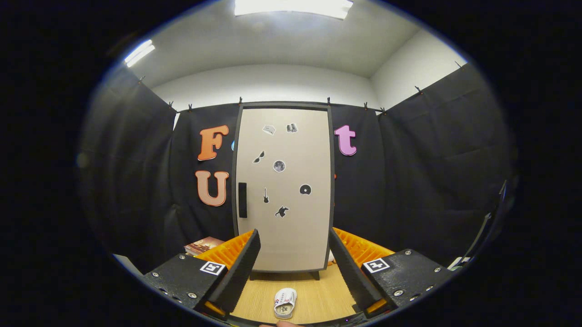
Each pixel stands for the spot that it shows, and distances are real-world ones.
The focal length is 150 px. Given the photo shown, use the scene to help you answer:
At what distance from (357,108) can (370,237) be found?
1.378 metres

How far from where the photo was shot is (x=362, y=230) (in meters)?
1.066

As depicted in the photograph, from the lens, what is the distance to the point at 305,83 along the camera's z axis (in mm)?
1644

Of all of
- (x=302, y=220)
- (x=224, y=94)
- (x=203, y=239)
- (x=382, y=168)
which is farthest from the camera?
(x=224, y=94)

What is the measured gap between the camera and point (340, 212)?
109.8 centimetres

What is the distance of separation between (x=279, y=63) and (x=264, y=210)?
2347 millimetres

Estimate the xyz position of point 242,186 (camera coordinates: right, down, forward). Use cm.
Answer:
(-18.7, 6.8, 49.9)

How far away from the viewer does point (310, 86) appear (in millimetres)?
1646

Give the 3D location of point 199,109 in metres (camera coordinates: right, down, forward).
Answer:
(-0.958, -0.687, 1.149)

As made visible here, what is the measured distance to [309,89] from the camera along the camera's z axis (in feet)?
5.362

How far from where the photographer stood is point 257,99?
1417 mm

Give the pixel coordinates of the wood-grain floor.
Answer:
(318, 295)

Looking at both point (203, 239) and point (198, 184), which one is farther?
point (198, 184)

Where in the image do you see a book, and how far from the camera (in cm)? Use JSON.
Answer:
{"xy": [203, 245], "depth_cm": 66.6}

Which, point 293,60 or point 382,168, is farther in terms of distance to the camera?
point 293,60

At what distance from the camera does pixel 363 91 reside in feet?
5.700

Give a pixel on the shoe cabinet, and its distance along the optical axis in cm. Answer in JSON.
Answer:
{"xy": [284, 190], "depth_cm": 54.0}

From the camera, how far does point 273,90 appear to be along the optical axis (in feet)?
5.108

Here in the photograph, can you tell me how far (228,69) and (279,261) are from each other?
8.249 feet

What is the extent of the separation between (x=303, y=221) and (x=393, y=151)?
109.6cm
